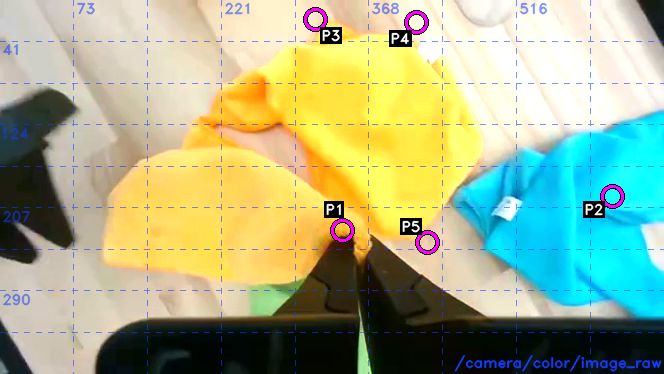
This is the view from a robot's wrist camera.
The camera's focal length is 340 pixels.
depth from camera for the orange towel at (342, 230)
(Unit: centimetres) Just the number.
10.4
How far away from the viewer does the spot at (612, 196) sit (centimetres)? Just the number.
30.5
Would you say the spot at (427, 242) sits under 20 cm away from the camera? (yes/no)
no
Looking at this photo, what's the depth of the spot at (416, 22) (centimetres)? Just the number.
34.8
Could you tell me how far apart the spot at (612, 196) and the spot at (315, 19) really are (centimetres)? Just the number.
33.1
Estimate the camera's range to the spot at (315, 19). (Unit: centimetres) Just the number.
34.5
